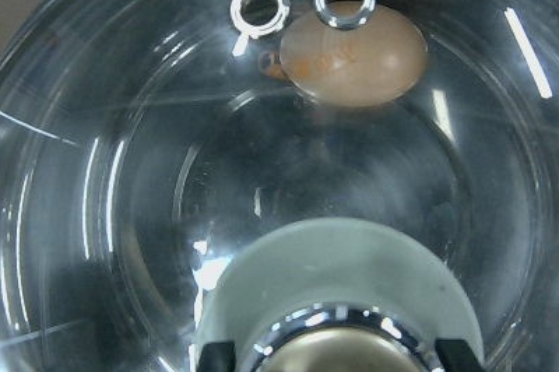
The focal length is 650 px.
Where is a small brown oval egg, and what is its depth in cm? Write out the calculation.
Pixel: (361, 66)
Edges: (282, 65), (426, 50)
Size in pixels = √((426 - 282)² + (65 - 50)²) = 145 px
True size ≈ 5.7 cm
Depth = focal length · true size / size in pixels = 650 · 5.7 / 145 = 25.6 cm
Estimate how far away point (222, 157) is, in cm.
28.2
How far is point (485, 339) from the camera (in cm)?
27.2
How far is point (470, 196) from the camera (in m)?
0.279
